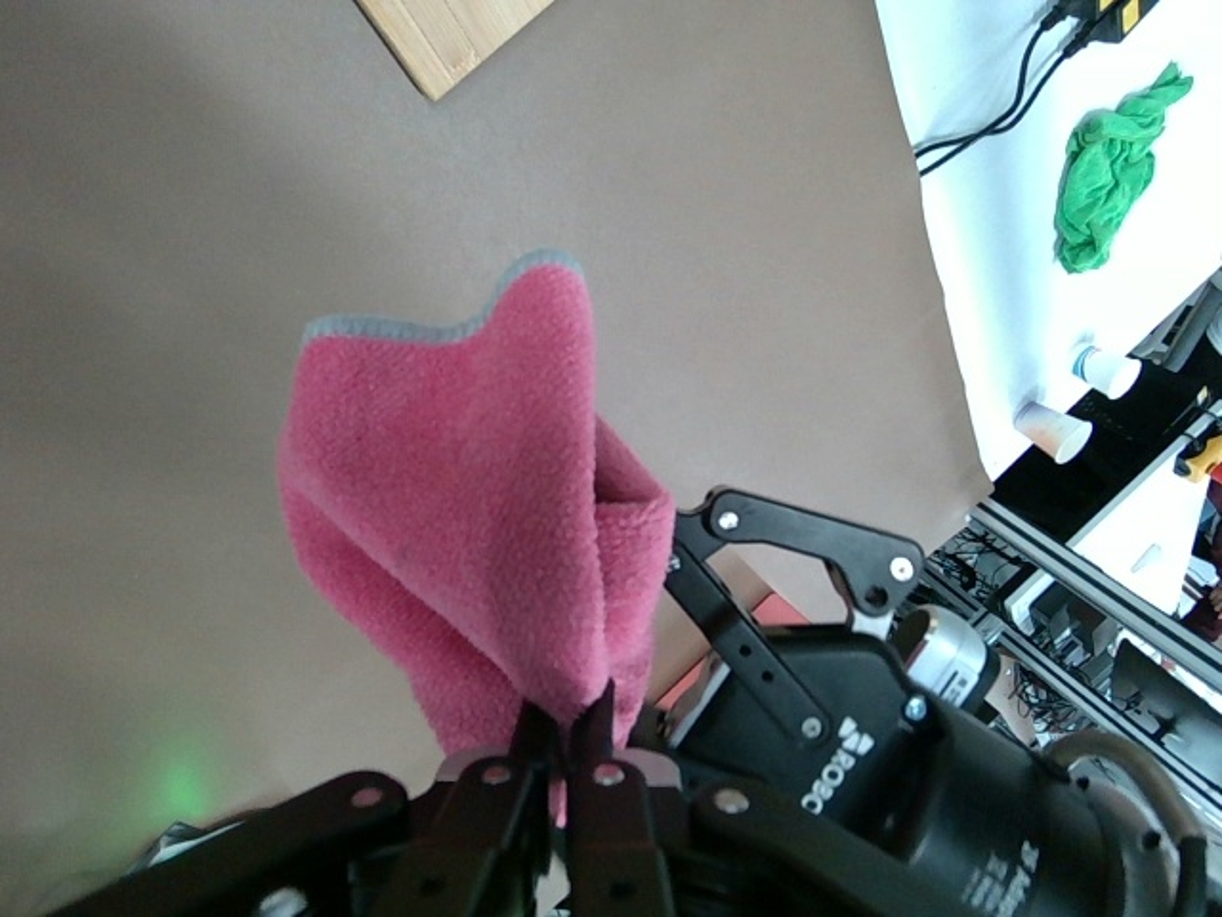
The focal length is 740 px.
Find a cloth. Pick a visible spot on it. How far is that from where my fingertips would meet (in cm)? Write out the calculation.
Where the fingertips would meet: pixel (570, 746), depth ≈ 16.4 cm
Cloth: pixel (472, 516), depth ≈ 13.6 cm
Forward = object depth - fingertip depth = 13.6 - 16.4 = -2.8 cm
Right of the fingertips ≈ -1.6 cm
Down from the fingertips ≈ -5.3 cm
Total distance = sqrt(forward^2 + right^2 + down^2) = sqrt((-2.8)^2 + (-1.6)^2 + (-5.3)^2) = 6.2 cm
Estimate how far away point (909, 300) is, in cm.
86.3
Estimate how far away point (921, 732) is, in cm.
19.3
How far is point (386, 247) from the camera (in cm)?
51.6
